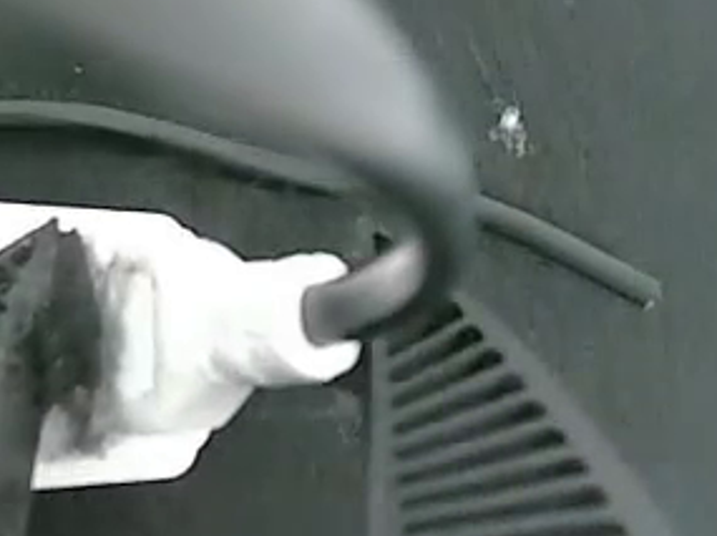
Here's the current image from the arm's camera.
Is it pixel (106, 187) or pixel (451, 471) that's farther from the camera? Pixel (106, 187).
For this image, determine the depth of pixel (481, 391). Approximately 105 millimetres.
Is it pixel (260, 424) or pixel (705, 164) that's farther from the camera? Pixel (705, 164) is farther.
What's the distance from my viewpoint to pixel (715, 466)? About 271 millimetres.
